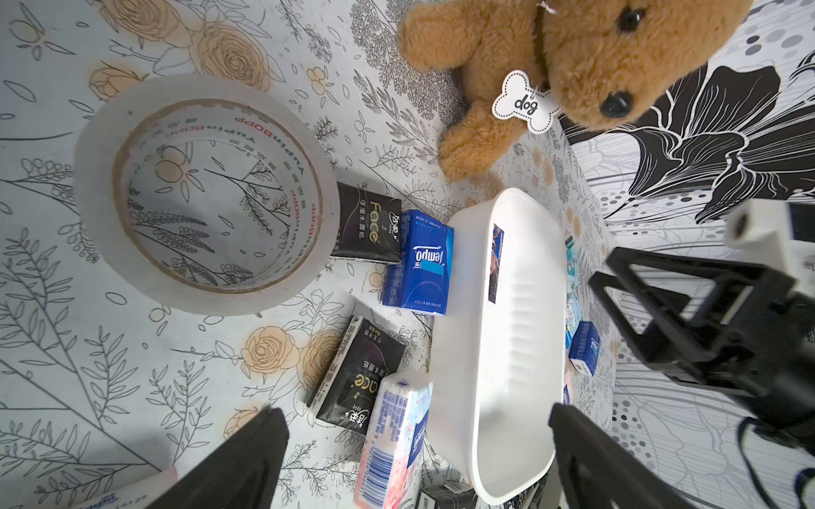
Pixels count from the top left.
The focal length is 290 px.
Along the camera axes (x right, y down, z forward), how far is the tape roll from the camera in each direction? Give signed values in centimeters.
Answer: (-11.3, -2.9, 15.8)
